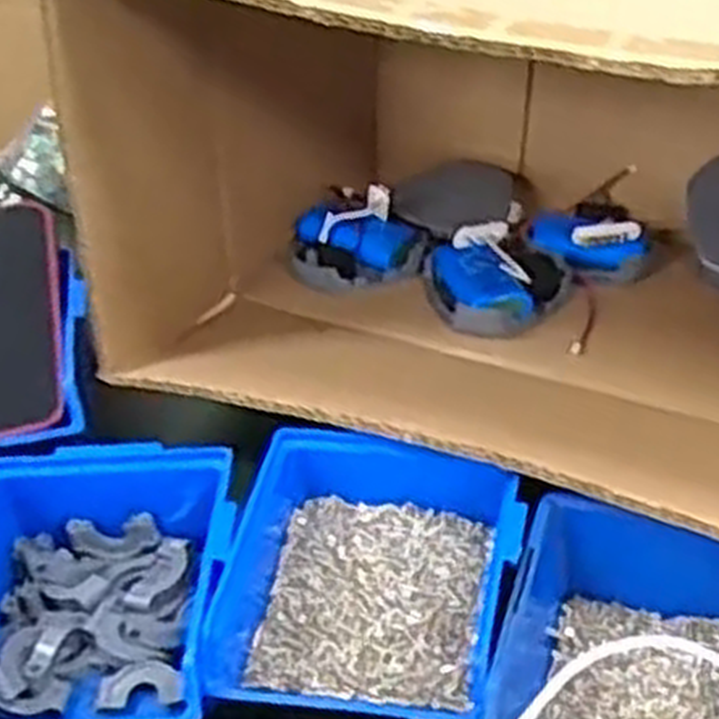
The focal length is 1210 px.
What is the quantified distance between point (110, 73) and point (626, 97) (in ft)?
1.051

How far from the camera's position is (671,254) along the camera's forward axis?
719 mm

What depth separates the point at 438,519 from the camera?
56.7 centimetres

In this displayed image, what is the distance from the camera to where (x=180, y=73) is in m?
0.612

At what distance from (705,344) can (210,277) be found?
0.273 meters

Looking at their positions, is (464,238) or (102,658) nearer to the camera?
(102,658)

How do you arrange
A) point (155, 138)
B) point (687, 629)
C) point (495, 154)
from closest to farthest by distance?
point (687, 629) < point (155, 138) < point (495, 154)

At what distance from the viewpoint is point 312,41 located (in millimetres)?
708

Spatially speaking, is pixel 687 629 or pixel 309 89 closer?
pixel 687 629

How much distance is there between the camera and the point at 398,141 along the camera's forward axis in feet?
2.613

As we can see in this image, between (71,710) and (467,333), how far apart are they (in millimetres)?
272

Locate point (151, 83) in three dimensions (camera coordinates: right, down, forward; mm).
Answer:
(-100, -134, 597)

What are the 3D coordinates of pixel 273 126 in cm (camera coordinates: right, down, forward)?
(-4.9, -13.6, 71.1)

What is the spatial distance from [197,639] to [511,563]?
129mm

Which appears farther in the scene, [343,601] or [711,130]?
[711,130]

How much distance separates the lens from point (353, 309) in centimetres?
68.5

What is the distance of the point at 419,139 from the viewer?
31.09 inches

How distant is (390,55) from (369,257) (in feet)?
0.504

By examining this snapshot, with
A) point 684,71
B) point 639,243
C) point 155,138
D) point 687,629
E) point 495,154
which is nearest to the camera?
point 684,71

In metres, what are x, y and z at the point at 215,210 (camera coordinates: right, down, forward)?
(-0.077, -0.080, 0.664)

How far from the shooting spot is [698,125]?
0.717 m

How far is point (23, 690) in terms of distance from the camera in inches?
20.96

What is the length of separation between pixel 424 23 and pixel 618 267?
28.3 centimetres
